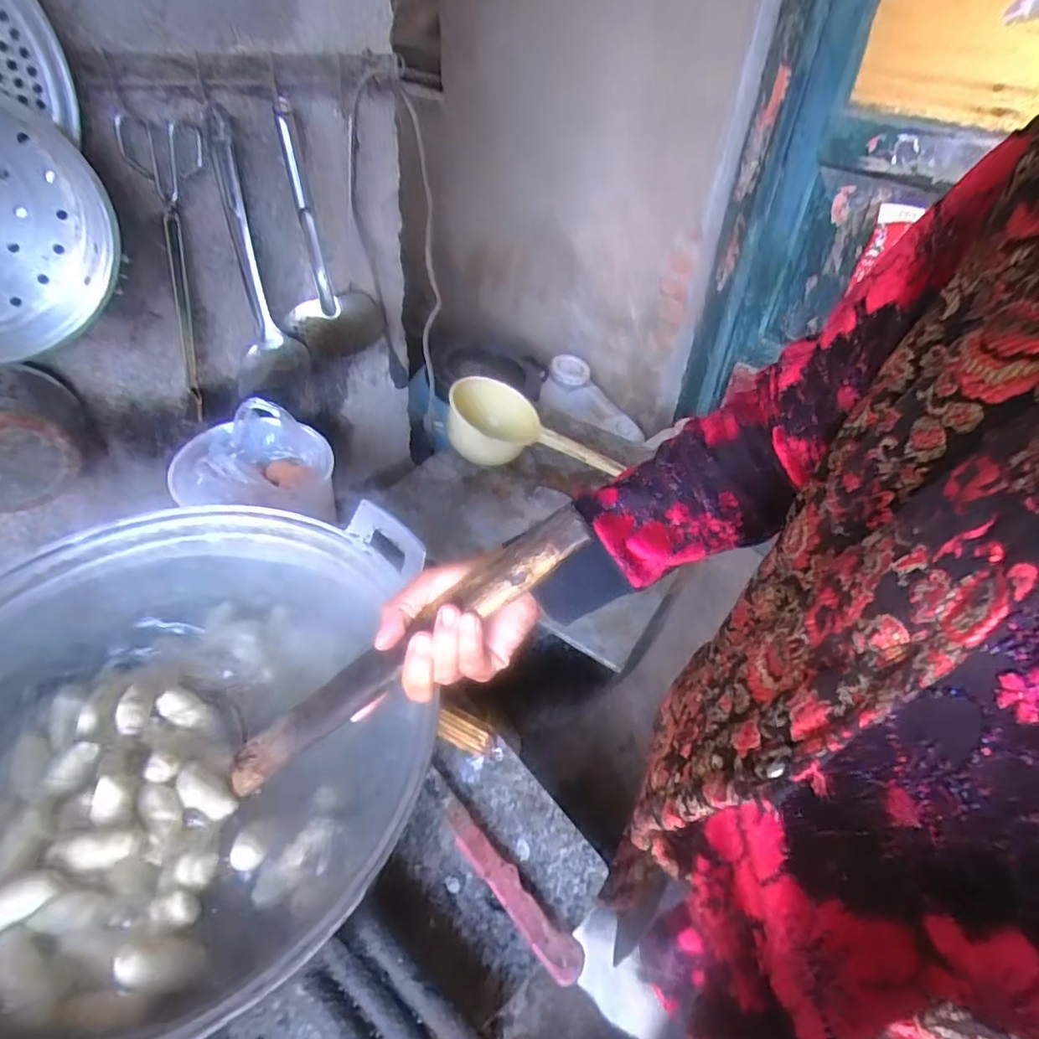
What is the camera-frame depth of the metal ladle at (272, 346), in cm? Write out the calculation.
Edge pixels: (218, 103), (254, 396)
True span across the view: about 37.1 cm
Apparent span = sqrt((254 - 218)^2 + (396 - 103)^2) = 295 px
Focal length: about 600 px
Distance from the camera = focal length * true span / apparent span = 600 * 37.1 / 295 = 75.5 cm
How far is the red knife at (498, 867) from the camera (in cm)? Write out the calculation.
Edge pixels: (430, 781), (580, 975)
True span across the view: about 25.7 cm
Apparent span = sqrt((580 - 430)^2 + (975 - 781)^2) = 245 px
Distance from the camera = focal length * true span / apparent span = 600 * 25.7 / 245 = 62.9 cm
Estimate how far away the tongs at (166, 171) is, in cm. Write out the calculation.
Edge pixels: (117, 112), (201, 423)
True span across the view: about 38.8 cm
Apparent span = sqrt((201 - 117)^2 + (423 - 112)^2) = 322 px
Distance from the camera = focal length * true span / apparent span = 600 * 38.8 / 322 = 72.3 cm
